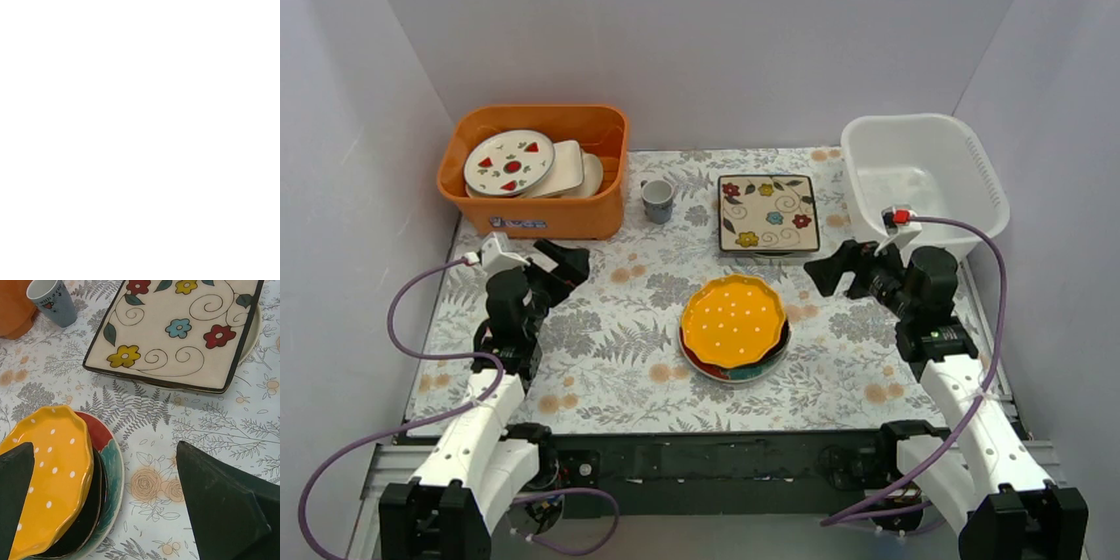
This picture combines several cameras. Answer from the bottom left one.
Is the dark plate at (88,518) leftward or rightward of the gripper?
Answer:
left
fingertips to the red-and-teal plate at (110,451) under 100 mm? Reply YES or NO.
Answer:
NO
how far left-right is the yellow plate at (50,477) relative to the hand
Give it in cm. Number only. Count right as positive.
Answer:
-6.9
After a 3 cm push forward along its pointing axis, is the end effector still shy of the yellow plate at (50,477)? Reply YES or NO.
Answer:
YES
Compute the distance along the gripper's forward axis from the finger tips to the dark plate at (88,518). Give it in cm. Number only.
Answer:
0.8
